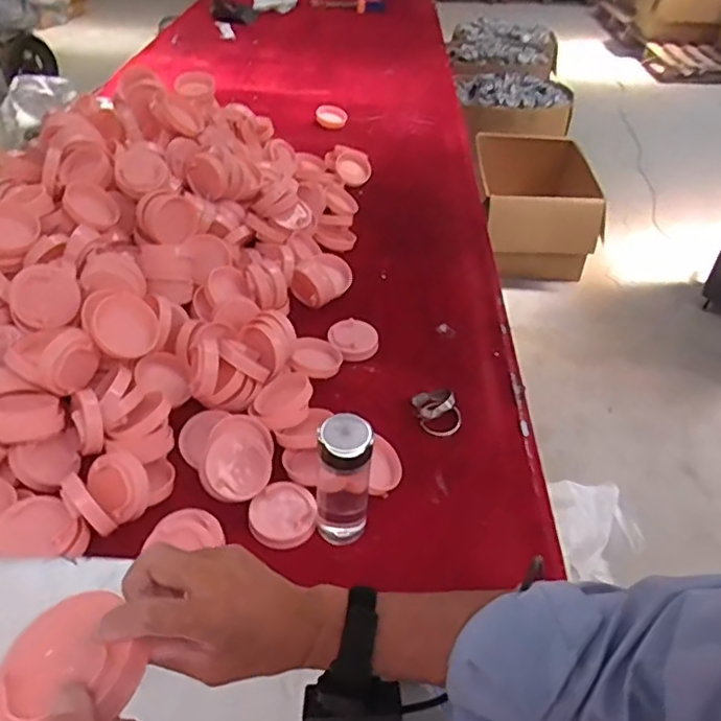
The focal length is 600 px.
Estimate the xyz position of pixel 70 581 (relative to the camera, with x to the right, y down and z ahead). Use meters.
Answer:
(-0.317, 0.242, 0.660)

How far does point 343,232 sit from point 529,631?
1.212 m

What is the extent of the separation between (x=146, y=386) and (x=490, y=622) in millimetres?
769

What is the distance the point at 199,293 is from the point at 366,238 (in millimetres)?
513

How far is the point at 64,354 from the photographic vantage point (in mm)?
872

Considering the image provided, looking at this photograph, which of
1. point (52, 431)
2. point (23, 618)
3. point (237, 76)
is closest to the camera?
point (23, 618)

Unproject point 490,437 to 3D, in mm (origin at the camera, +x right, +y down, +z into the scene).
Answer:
(218, 129, 1009)

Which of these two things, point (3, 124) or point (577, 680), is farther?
point (3, 124)

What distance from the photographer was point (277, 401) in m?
0.989

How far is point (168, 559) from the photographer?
387mm

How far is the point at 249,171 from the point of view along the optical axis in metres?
1.383

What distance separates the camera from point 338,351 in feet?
3.732

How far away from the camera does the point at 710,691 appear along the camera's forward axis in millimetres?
305

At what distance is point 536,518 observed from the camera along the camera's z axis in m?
0.905

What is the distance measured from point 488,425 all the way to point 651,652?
0.693 m

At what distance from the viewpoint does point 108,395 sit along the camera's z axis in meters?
0.901

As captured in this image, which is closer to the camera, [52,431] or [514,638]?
[514,638]

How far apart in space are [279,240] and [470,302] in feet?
1.457

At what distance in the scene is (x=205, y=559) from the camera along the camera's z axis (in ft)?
1.297

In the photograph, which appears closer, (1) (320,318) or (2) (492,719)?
(2) (492,719)

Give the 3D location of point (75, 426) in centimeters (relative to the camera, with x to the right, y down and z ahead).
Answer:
(-42.6, 9.9, 90.1)

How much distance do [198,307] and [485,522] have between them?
64.1 cm

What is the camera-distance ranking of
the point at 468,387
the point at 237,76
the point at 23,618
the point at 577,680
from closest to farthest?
1. the point at 577,680
2. the point at 23,618
3. the point at 468,387
4. the point at 237,76
